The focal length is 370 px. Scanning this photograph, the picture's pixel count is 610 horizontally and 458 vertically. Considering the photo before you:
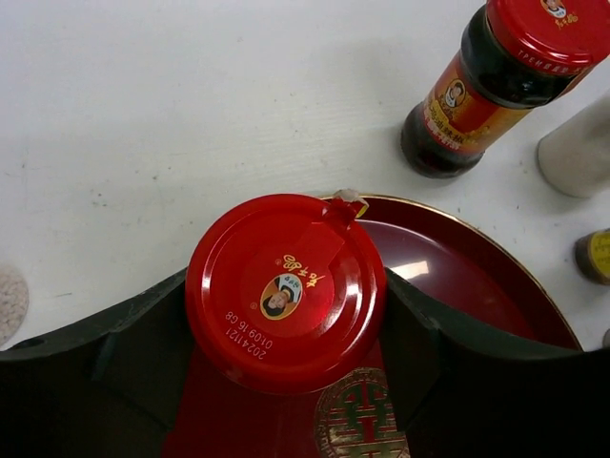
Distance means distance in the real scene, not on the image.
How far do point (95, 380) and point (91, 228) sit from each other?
0.693 ft

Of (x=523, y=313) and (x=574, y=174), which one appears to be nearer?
(x=523, y=313)

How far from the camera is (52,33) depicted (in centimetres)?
29.8

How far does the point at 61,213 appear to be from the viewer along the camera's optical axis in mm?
256

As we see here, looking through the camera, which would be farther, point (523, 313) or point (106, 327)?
point (523, 313)

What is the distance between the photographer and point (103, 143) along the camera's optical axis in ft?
0.904

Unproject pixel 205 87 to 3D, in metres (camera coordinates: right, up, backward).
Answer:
(-0.075, 0.119, -0.300)

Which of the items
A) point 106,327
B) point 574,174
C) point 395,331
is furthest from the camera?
point 574,174

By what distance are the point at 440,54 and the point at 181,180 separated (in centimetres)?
26.1

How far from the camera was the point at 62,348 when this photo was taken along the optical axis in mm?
69

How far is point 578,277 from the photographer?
0.954ft

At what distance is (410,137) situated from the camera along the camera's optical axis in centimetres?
28.6

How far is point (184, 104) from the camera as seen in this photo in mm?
293

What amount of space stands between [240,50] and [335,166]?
5.19 inches

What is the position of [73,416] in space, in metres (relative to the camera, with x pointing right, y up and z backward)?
(-0.042, -0.034, -0.068)

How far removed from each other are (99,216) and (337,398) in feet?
0.671

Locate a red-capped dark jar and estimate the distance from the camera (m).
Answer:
[284, 286], 0.120 m

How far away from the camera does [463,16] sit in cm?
36.0
